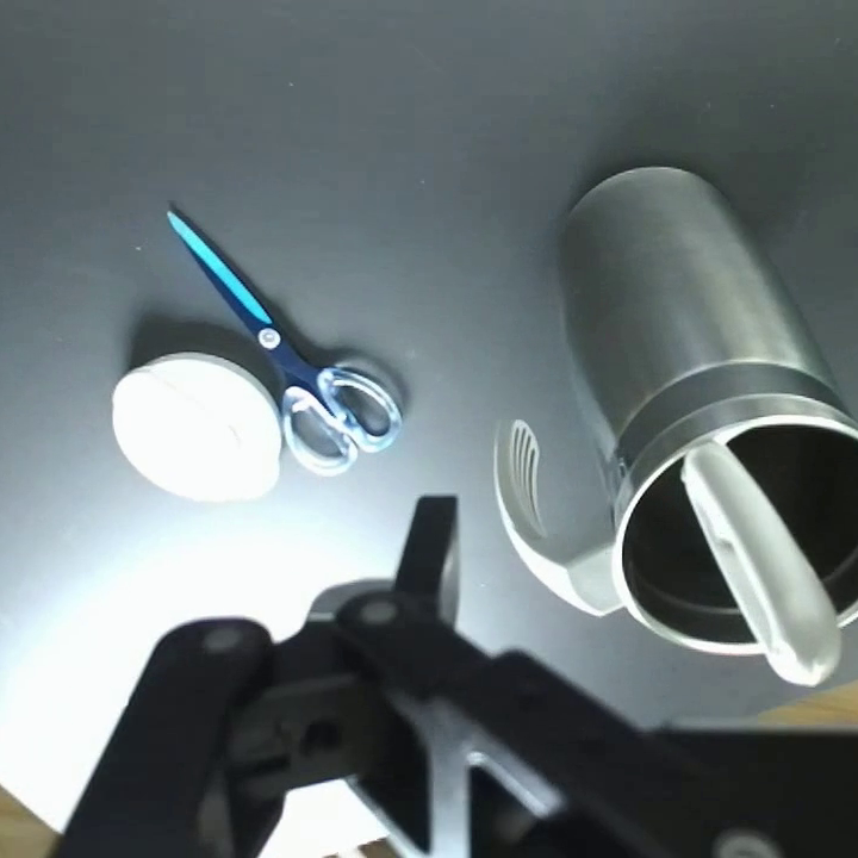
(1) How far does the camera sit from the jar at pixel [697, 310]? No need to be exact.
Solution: Estimated at 286 mm.
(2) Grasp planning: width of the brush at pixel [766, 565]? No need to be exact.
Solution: I'd estimate 18 mm.
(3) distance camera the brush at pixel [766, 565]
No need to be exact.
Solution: Somewhere near 180 mm.
